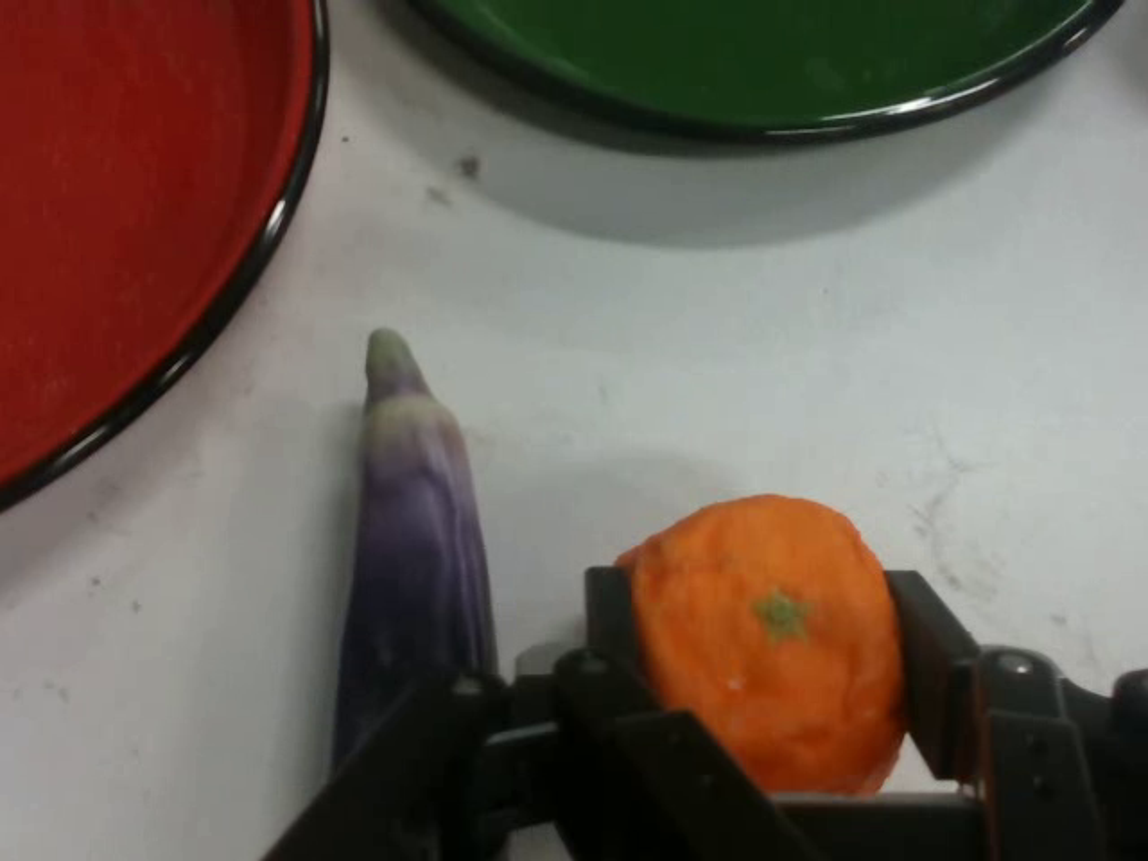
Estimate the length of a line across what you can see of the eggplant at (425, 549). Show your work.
Actual size ≈ 2.4 cm
Edges: (356, 544), (485, 555)
Size in the image = sqrt((485 - 356)^2 + (555 - 544)^2) = 129 px
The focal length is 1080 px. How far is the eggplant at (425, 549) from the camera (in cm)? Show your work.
Depth = focal length * actual size / size in the image = 1080 * 2.4 / 129 = 20.1 cm
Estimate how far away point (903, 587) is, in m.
0.167
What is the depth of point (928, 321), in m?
0.255
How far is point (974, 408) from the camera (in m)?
0.248
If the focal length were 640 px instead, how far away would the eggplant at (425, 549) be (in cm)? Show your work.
Depth = focal length * actual size / size in the image = 640 * 2.4 / 129 = 11.9 cm
